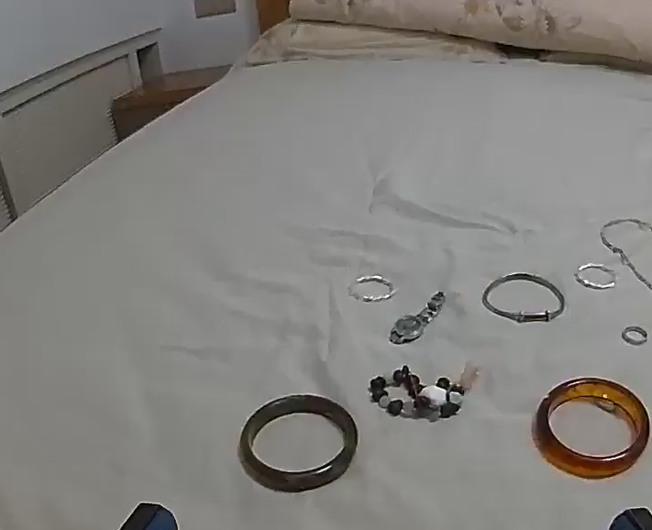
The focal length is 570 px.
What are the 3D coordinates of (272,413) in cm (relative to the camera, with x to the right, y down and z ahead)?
(-3.7, 9.9, 37.3)

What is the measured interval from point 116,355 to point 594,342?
15.54 inches

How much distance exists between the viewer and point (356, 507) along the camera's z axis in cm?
30.1

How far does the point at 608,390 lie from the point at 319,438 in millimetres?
200

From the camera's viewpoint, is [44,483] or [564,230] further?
[564,230]

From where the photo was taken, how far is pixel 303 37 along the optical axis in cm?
158.2

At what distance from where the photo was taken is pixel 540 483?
295 mm

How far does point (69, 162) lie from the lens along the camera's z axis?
1.72m

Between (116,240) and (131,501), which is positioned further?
(116,240)

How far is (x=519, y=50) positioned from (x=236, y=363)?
4.528ft

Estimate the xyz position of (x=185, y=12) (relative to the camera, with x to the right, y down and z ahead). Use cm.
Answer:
(-57.6, -102.2, 206.3)

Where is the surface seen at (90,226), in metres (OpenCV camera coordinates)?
(-0.322, -0.060, 0.727)

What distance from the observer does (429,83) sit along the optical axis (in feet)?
3.93

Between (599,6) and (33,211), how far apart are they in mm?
1407

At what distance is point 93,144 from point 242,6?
0.75 metres

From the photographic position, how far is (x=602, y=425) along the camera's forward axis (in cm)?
32.6

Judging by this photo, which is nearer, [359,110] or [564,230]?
[564,230]

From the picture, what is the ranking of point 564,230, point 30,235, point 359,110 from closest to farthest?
point 564,230, point 30,235, point 359,110

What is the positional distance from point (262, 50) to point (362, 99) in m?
0.66

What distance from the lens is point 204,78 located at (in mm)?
1964

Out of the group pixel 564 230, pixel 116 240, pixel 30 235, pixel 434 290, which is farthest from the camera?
pixel 30 235

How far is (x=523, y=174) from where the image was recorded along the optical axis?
703 mm

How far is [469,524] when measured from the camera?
280 mm
